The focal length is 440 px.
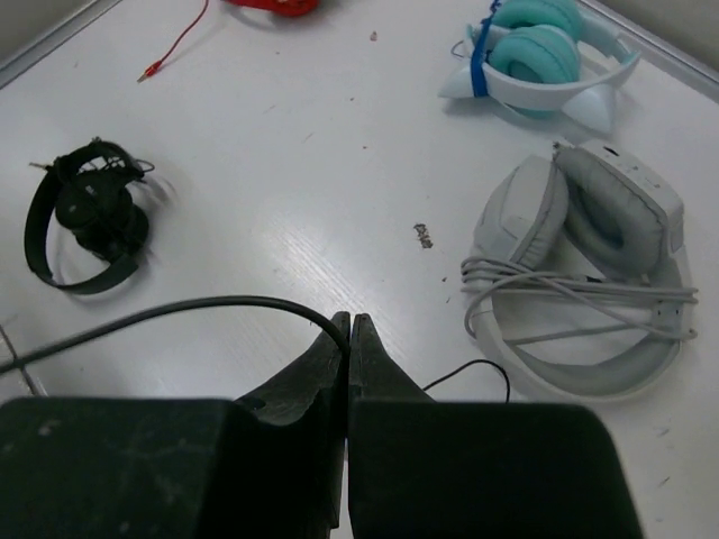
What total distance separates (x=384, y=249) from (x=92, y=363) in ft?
1.030

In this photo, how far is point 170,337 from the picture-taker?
0.436m

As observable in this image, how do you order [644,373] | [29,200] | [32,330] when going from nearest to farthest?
[644,373]
[32,330]
[29,200]

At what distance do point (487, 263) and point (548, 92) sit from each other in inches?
7.29

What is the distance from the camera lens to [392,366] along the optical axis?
0.315ft

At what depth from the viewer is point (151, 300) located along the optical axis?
45.2cm

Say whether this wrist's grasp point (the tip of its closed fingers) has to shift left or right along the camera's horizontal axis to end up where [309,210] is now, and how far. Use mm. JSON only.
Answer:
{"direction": "left", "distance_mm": 57}

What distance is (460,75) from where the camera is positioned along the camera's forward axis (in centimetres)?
44.3

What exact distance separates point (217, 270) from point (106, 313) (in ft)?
0.409

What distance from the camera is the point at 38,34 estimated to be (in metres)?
0.624

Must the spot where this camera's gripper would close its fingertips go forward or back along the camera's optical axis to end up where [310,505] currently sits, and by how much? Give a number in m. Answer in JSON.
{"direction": "back", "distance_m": 0.084}

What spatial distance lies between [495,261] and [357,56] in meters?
0.320

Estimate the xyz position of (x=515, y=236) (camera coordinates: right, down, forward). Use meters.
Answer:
(0.112, -0.023, 0.337)

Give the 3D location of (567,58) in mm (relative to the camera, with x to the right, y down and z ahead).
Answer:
(182, -191, 401)

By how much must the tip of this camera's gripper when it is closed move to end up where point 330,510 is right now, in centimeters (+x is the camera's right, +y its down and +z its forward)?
(-0.1, 2.3, -7.4)

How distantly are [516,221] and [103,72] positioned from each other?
553 millimetres

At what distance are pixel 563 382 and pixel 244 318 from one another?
0.953 ft

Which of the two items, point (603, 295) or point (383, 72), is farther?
point (383, 72)

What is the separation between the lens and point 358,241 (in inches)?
17.47

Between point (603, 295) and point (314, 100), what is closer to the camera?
point (603, 295)

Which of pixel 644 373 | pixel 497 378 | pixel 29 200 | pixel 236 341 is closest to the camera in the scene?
pixel 644 373

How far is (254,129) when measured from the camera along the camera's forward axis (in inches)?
19.83

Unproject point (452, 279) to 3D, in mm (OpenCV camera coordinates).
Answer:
(79, 12, 420)

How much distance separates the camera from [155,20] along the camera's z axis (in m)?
0.581

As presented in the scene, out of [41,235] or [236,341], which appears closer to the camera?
[236,341]

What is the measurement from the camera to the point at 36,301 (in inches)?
18.43

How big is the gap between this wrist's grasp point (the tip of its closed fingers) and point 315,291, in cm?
28.8
